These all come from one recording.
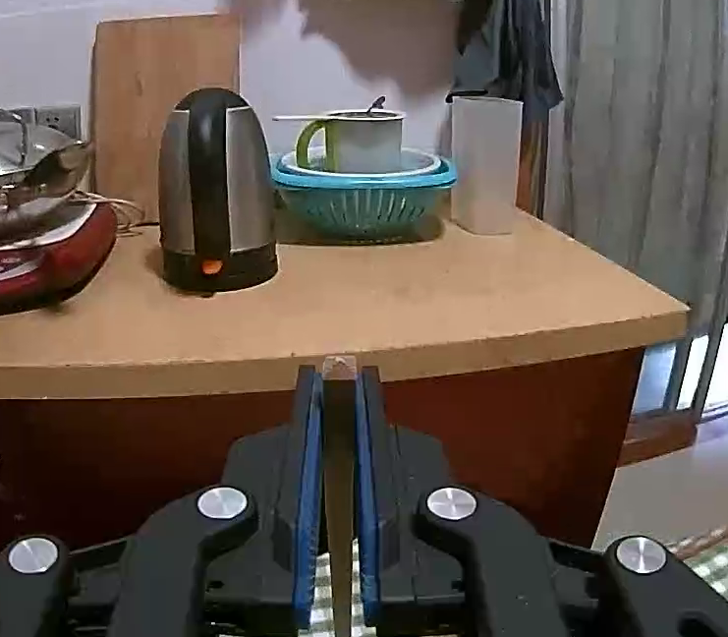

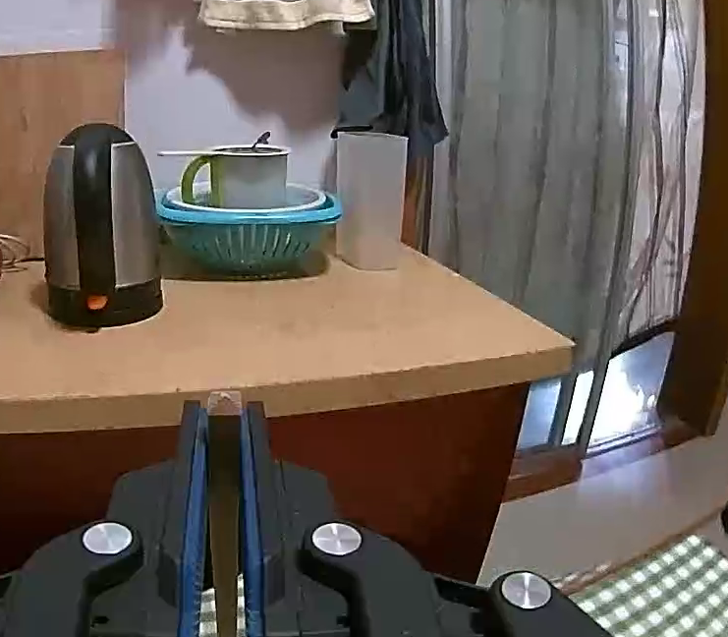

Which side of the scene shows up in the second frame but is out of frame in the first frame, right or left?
Right.
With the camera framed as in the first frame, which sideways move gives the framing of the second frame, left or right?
Right.
